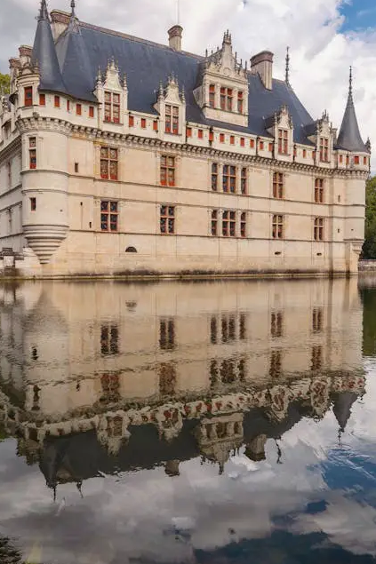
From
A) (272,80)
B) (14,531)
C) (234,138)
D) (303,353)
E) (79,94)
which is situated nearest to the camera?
(14,531)

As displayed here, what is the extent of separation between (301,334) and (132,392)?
5380 millimetres

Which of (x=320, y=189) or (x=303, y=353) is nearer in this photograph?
(x=303, y=353)

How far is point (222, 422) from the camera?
478 centimetres

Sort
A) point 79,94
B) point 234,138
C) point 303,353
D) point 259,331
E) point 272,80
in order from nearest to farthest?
1. point 303,353
2. point 259,331
3. point 79,94
4. point 234,138
5. point 272,80

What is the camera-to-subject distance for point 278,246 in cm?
3675

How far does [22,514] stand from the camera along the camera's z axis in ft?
10.0

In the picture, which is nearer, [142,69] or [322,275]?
[142,69]

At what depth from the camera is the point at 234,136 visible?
3355 cm

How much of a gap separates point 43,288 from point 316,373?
17048mm

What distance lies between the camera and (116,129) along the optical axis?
28.2m

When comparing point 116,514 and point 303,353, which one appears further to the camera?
point 303,353

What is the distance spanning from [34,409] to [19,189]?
25.2 metres

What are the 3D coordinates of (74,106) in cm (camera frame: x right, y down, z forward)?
(-632, -969, 2656)

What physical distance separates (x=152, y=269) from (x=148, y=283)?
4493 millimetres

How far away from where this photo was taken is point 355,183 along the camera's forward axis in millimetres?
39664

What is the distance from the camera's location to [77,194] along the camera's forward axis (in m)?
27.2

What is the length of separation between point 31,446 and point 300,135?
38.5m

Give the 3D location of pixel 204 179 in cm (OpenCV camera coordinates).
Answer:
(100, -678, 3243)

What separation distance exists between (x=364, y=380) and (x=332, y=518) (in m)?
3.64

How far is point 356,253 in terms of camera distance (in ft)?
133

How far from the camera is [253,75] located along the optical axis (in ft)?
130

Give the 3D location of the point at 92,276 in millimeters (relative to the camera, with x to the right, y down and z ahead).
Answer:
(-5634, -305, 27723)
